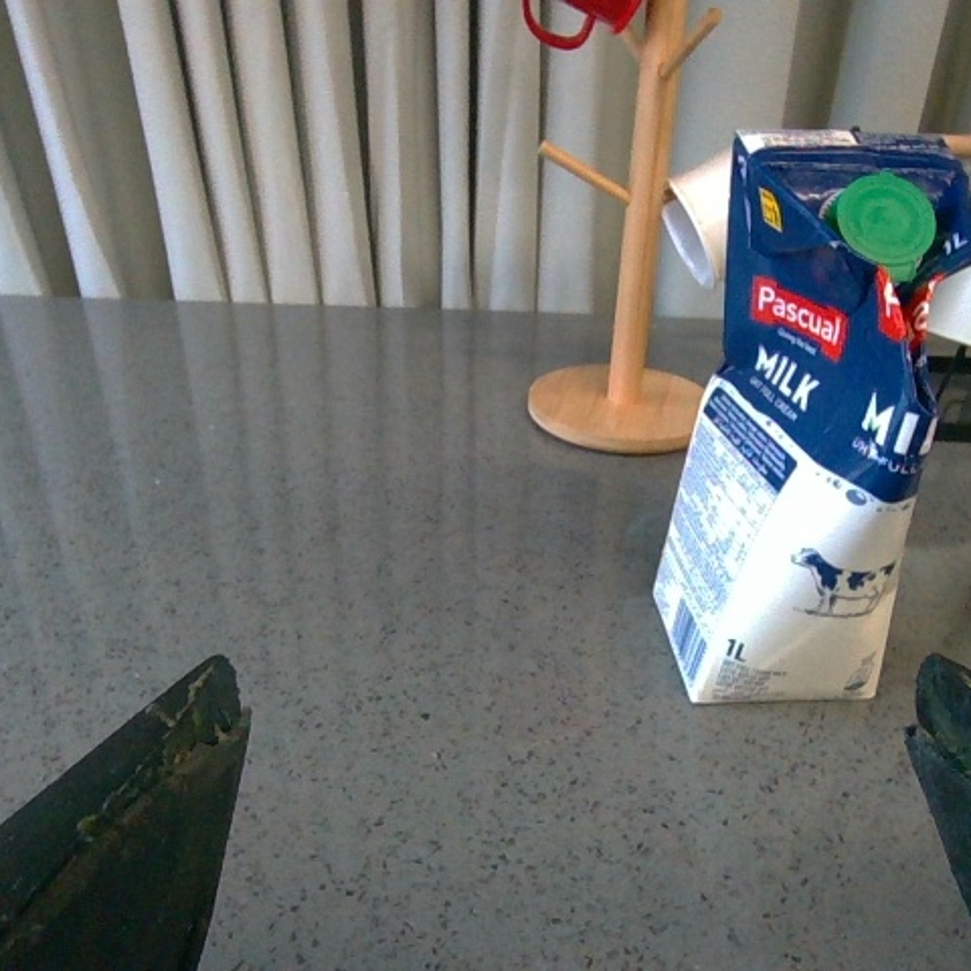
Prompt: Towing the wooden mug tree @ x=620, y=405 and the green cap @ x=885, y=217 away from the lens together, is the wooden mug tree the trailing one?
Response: No

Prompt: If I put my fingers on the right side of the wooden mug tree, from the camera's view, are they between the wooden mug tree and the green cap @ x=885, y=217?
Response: Yes

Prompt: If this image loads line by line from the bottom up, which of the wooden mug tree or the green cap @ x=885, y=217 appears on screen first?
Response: The wooden mug tree

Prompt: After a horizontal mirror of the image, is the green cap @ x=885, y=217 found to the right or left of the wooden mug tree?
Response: Left

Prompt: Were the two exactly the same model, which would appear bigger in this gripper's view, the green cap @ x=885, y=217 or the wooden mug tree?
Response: The green cap

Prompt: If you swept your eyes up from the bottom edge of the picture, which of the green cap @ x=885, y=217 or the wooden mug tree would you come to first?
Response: The wooden mug tree

